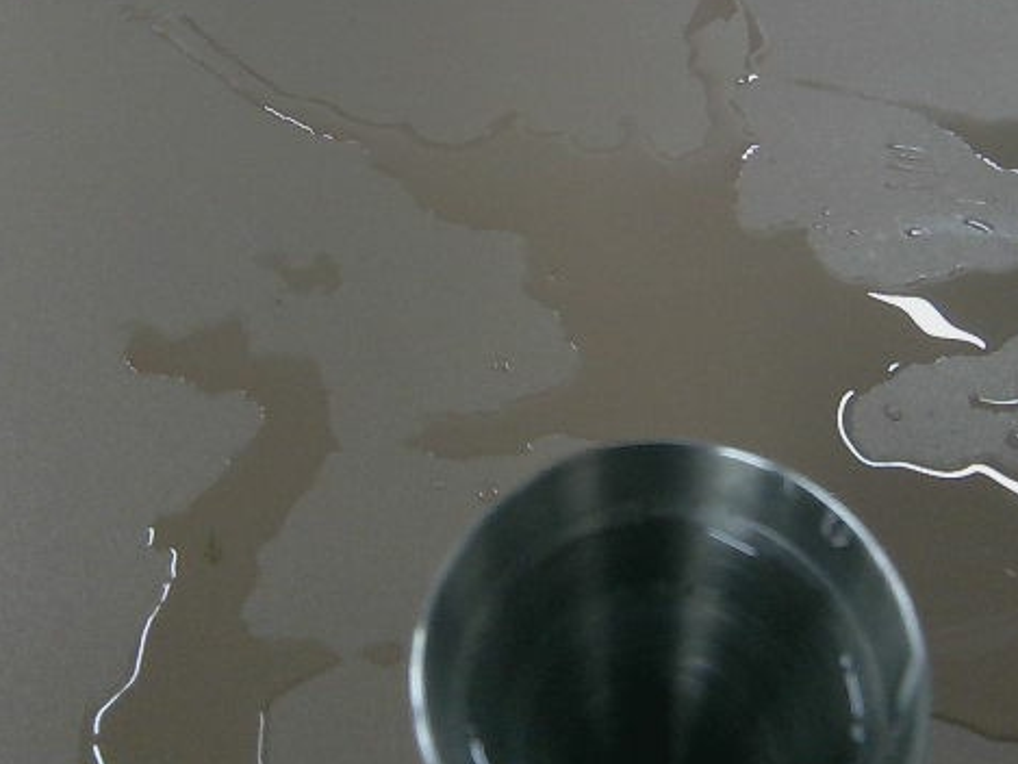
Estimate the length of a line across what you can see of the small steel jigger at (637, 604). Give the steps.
True size ≈ 4.6 cm
Edge pixels: (428, 604), (912, 604)
Size in pixels = 912 - 428 = 484 px
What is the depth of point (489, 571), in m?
0.105
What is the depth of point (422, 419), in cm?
25.7
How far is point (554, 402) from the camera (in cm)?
26.0
